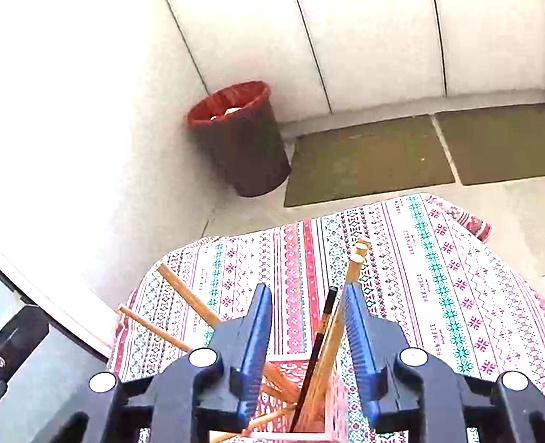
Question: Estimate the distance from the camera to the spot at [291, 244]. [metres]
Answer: 0.488

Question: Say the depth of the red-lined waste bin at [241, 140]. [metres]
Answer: 0.921

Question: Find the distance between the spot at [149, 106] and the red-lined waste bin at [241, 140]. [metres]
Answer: 0.275

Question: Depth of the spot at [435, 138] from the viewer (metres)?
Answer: 0.963

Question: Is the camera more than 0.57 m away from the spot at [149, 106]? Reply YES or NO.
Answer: YES

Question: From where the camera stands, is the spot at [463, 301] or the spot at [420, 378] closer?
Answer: spot at [420, 378]

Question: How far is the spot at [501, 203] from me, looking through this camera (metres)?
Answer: 0.702

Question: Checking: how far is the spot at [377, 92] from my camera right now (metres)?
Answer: 1.015

